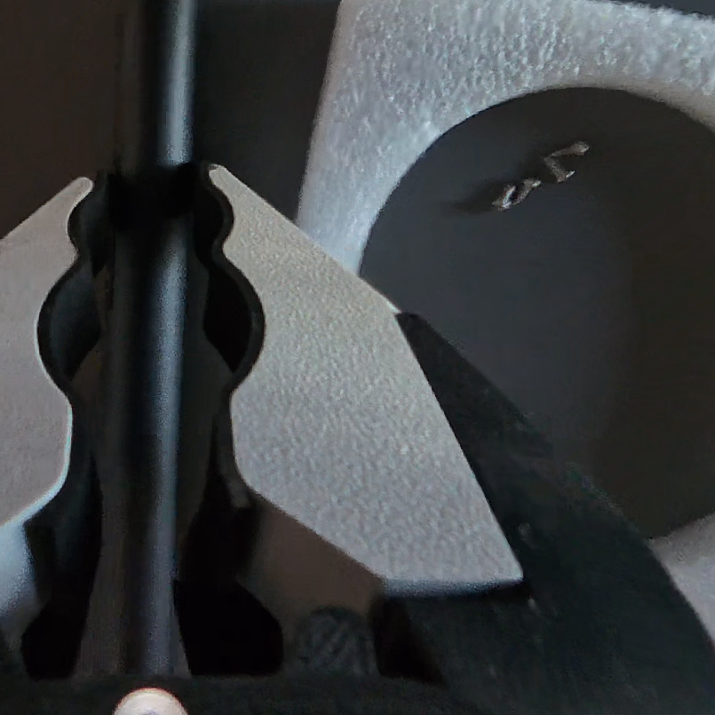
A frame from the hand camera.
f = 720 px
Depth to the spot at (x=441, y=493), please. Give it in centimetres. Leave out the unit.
8.0

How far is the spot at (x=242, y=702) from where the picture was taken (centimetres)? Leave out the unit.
5.6

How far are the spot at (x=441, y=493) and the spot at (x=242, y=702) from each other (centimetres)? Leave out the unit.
3.1

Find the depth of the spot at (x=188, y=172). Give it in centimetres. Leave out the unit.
13.5

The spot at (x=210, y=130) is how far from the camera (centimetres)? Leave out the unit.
14.7

